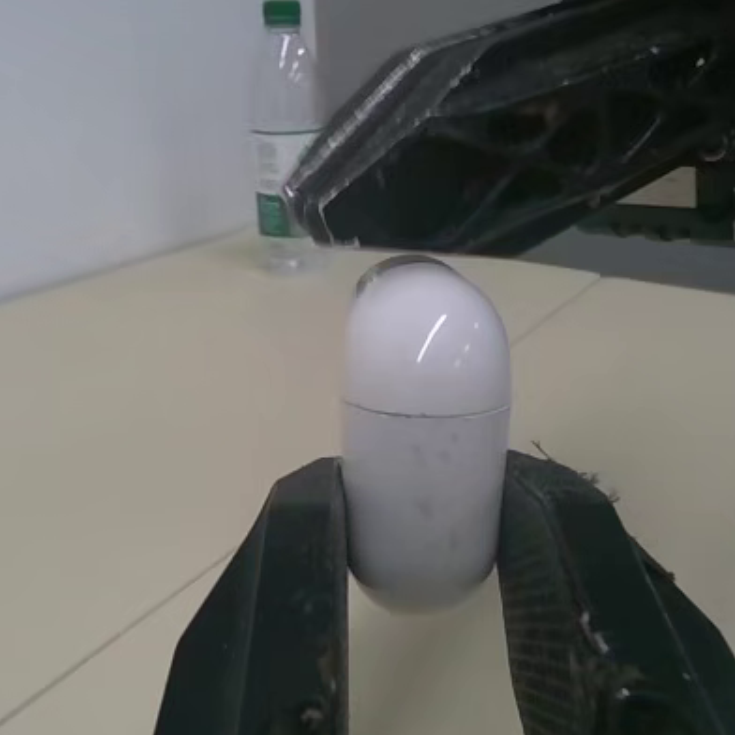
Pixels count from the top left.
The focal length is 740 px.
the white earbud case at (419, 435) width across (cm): 1.9
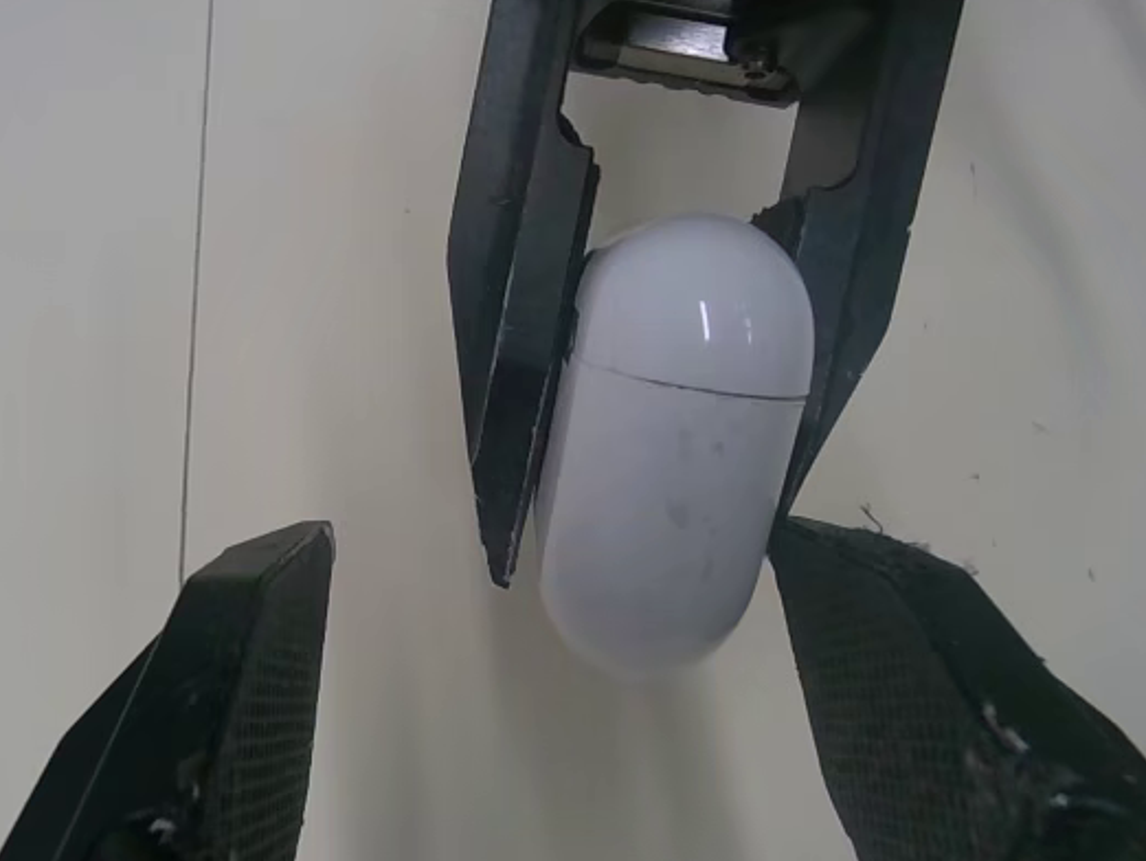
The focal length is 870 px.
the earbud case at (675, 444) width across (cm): 2.5
